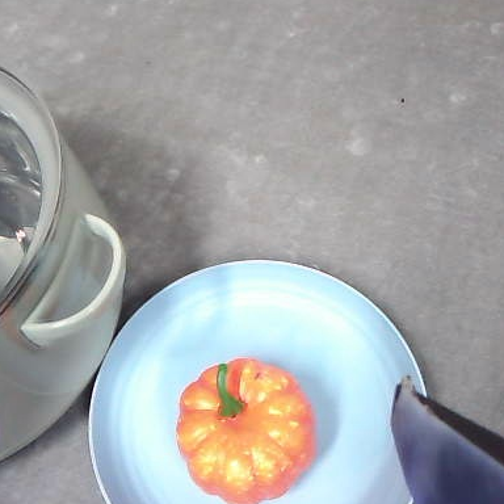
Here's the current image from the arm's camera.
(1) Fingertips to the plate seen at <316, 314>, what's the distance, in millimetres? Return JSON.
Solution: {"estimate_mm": 268}
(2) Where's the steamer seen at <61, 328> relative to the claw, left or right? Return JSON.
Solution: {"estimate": "left"}
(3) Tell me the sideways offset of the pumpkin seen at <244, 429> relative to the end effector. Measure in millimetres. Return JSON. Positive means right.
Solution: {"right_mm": 27}
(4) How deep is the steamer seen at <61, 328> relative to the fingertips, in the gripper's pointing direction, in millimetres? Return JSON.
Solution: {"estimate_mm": 145}
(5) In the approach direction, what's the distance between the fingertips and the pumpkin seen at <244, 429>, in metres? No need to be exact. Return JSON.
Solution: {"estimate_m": 0.15}
